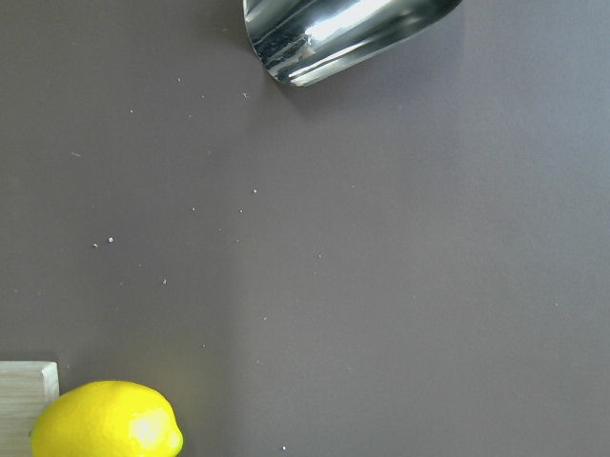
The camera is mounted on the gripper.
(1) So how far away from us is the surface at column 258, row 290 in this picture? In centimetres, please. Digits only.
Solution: 30.4
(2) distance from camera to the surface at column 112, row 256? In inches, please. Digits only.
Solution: 11.9
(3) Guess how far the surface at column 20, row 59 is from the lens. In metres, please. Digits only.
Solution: 0.290
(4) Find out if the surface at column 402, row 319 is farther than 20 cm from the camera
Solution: Yep
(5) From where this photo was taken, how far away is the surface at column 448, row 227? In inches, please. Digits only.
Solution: 11.8
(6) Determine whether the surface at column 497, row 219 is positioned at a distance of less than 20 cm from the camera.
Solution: Nope
